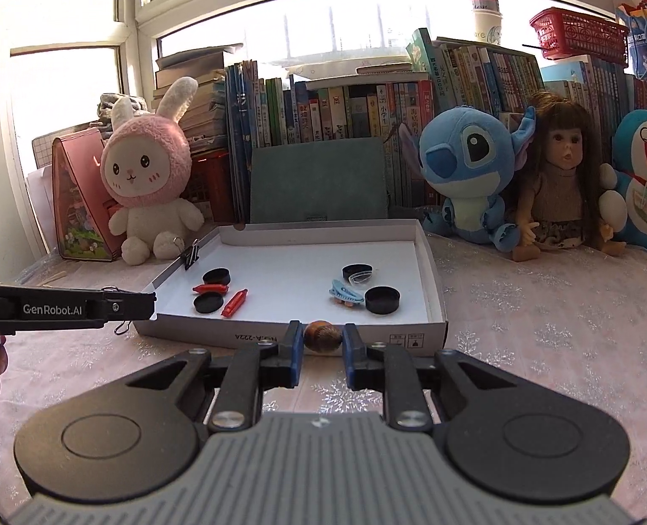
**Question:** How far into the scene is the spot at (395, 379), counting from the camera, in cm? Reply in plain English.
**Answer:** From the viewpoint of this photo, the spot at (395, 379) is 7.5 centimeters away.

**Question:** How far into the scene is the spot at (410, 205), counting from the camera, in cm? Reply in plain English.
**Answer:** From the viewpoint of this photo, the spot at (410, 205) is 53.0 centimeters away.

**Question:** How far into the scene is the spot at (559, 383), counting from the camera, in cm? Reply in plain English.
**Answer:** From the viewpoint of this photo, the spot at (559, 383) is 18.0 centimeters away.

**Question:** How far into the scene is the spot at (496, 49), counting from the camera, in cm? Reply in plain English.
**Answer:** From the viewpoint of this photo, the spot at (496, 49) is 39.8 centimeters away.

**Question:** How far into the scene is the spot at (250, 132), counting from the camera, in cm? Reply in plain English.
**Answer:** From the viewpoint of this photo, the spot at (250, 132) is 49.4 centimeters away.

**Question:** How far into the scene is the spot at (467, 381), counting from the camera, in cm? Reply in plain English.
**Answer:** From the viewpoint of this photo, the spot at (467, 381) is 6.9 centimeters away.

